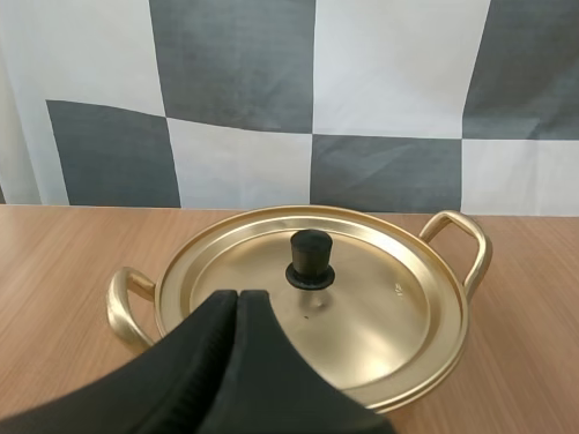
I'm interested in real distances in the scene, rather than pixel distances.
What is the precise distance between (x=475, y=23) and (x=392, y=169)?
15.6 centimetres

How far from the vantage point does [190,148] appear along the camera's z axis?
1.587 ft

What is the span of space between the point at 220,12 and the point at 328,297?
11.91 inches

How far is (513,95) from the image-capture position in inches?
17.34

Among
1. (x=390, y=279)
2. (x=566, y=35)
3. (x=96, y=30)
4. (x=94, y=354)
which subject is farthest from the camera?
(x=96, y=30)

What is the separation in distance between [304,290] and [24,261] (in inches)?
10.78

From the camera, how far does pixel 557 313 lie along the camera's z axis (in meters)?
0.343

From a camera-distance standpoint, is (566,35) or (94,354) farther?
(566,35)

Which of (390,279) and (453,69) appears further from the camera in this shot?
(453,69)

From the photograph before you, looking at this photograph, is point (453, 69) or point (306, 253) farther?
point (453, 69)

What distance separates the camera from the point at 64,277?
36.8cm

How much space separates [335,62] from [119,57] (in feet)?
0.714

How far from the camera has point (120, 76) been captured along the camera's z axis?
0.458m

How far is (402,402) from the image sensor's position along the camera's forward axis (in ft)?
0.642

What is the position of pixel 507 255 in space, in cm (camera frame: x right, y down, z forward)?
(19.8, 3.5, 40.8)

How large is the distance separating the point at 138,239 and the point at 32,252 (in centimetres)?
9.0

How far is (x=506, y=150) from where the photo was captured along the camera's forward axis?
1.516ft

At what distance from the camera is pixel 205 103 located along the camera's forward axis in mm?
447

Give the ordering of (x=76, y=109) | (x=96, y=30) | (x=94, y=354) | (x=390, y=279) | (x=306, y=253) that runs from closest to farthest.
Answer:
(x=306, y=253) → (x=390, y=279) → (x=94, y=354) → (x=96, y=30) → (x=76, y=109)

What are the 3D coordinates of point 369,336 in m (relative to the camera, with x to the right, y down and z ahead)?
(0.039, 0.059, 0.225)

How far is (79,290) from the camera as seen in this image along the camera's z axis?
0.355m

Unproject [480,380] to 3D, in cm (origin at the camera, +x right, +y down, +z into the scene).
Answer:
(12.1, 10.4, 28.8)
